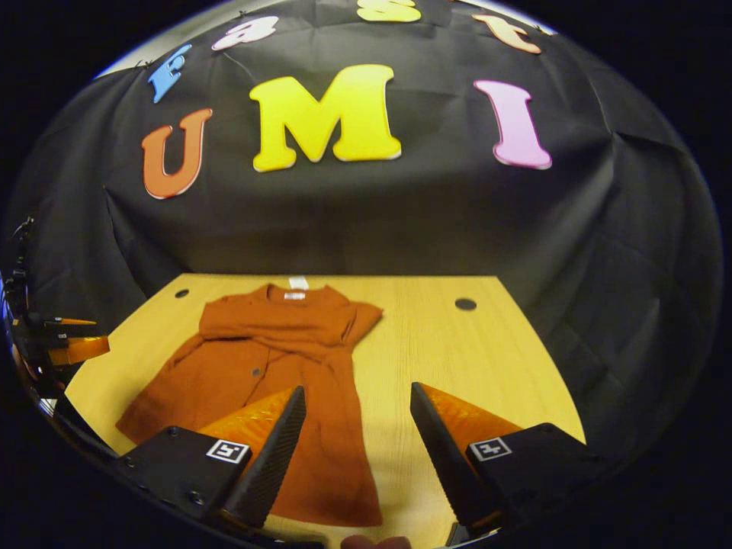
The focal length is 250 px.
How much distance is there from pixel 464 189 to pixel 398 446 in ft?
1.936

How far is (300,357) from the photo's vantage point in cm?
39.8

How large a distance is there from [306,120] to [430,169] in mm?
323

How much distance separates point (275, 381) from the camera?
1.114 ft

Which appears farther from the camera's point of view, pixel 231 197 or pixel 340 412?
pixel 231 197

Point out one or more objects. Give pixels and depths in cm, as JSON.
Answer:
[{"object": "black cloth wall", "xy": [358, 221], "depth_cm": 58.6}]

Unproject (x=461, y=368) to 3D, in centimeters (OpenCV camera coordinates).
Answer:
(16.8, 18.4, 36.9)

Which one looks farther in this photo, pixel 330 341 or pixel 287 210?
pixel 287 210

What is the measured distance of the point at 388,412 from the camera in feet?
0.983

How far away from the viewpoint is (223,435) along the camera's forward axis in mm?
69

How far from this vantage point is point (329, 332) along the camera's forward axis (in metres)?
0.441

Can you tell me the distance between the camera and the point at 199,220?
0.590m

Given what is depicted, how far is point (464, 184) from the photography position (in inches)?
19.92

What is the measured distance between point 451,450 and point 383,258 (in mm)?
597

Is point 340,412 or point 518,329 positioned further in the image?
point 518,329

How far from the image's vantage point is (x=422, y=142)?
466 millimetres

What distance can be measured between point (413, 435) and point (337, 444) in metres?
0.104

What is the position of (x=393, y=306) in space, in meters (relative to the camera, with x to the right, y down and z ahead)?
(0.064, 0.084, 0.564)
